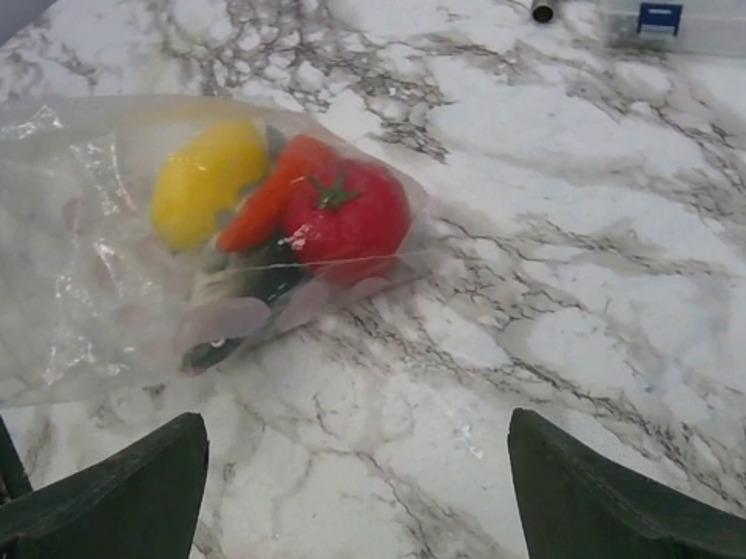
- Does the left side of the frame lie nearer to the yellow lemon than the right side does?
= yes
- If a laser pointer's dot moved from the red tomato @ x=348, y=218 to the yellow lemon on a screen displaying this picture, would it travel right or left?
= left
